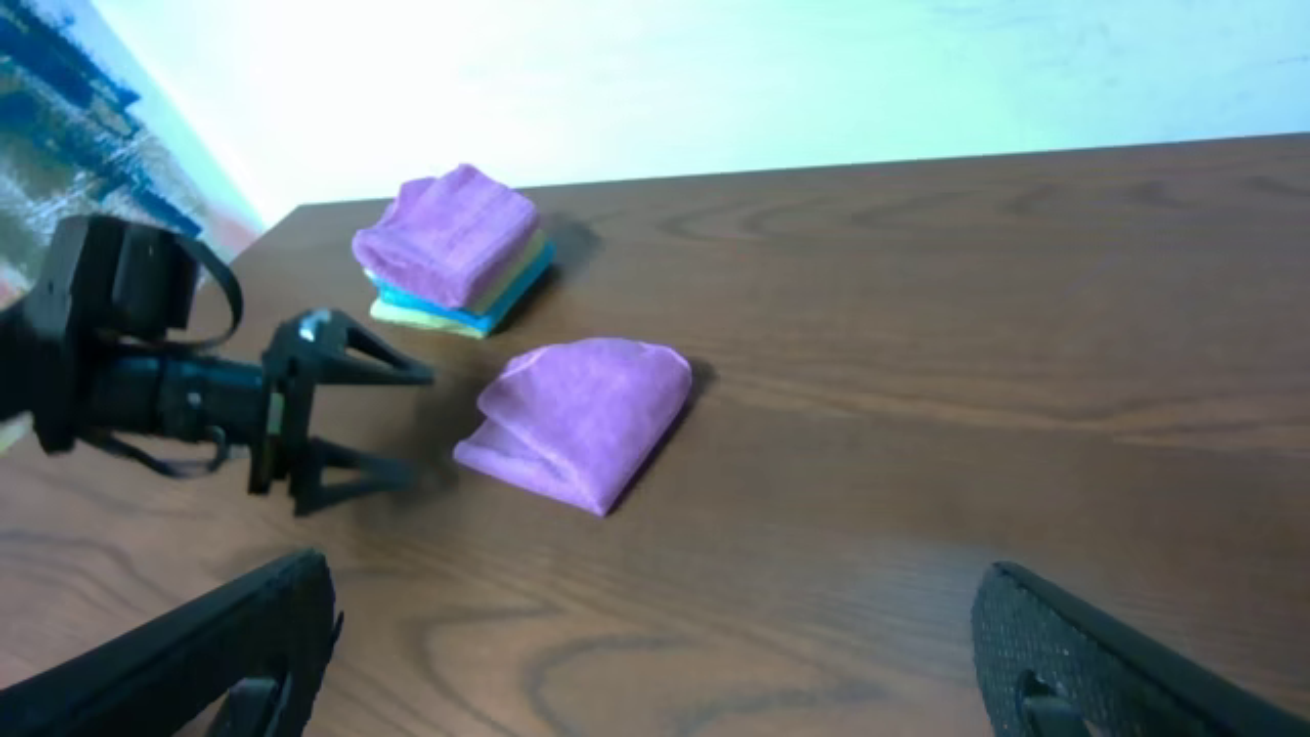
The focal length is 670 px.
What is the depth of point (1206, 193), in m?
0.523
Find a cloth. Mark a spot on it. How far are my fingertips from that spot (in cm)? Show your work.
Where the fingertips would meet: at (647, 609), depth ≈ 9.5 cm
Cloth: at (580, 406), depth ≈ 49.4 cm
Forward = object depth − fingertip depth = 49.4 − 9.5 = 39.9 cm
Right of the fingertips ≈ -5.1 cm
Down from the fingertips ≈ -0.4 cm
Total distance = √(forward² + right² + down²) = √(39.9² + (-5.1)² + (-0.4)²) = 40.2 cm
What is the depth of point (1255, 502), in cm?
34.9
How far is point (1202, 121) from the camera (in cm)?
56.9
